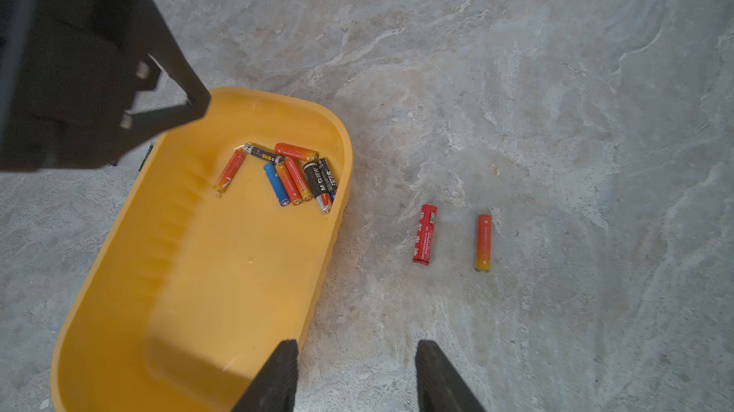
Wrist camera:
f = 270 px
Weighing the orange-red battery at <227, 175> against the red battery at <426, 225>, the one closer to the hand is the red battery.
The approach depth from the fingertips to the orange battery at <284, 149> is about 20.1 centimetres.
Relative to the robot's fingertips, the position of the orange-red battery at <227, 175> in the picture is higher.
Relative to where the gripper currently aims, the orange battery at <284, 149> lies 7.3 centimetres to the left and 0.4 centimetres up.
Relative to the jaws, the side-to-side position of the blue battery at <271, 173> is 8.4 centimetres to the left.
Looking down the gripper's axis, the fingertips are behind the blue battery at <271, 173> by 18.6 centimetres.
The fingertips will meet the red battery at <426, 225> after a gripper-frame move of 5.8 centimetres to the right, 3.7 centimetres down and 13.5 centimetres forward.
